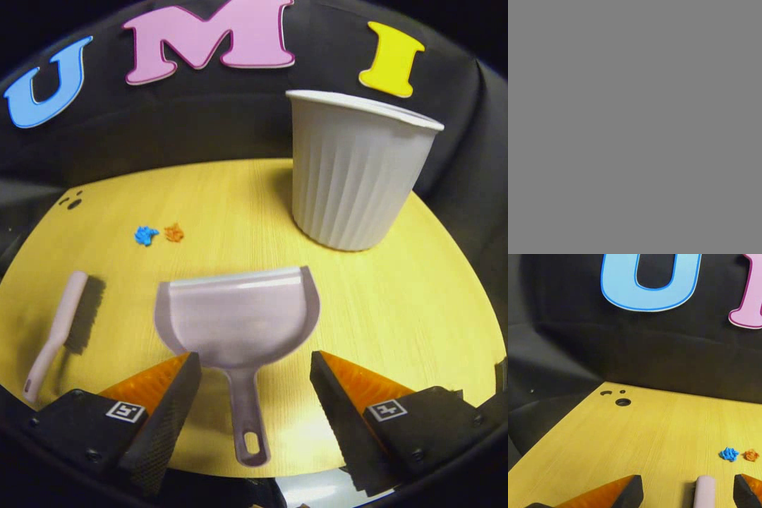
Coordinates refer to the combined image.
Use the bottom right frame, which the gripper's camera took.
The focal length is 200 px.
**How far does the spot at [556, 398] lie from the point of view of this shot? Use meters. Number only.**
0.736

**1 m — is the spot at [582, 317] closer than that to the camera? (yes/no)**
yes

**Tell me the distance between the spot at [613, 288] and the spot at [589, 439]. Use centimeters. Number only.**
45.3

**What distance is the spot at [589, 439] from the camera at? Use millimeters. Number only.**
452

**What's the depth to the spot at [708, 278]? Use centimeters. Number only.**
41.2

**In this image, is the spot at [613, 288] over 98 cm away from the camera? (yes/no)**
no

